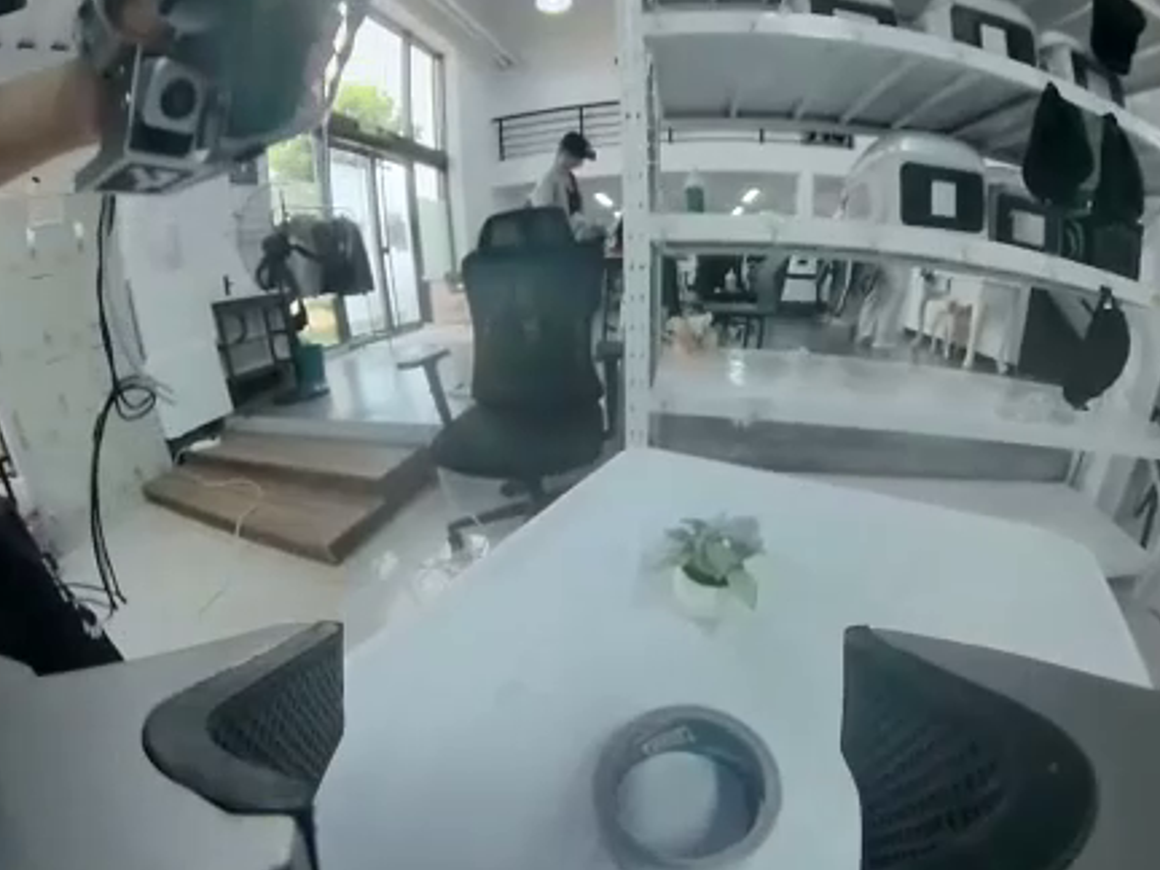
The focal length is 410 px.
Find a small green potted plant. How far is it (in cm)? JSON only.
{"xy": [704, 557], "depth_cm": 28.4}
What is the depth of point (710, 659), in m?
0.277
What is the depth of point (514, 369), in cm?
139.9
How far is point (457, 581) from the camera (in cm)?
35.7
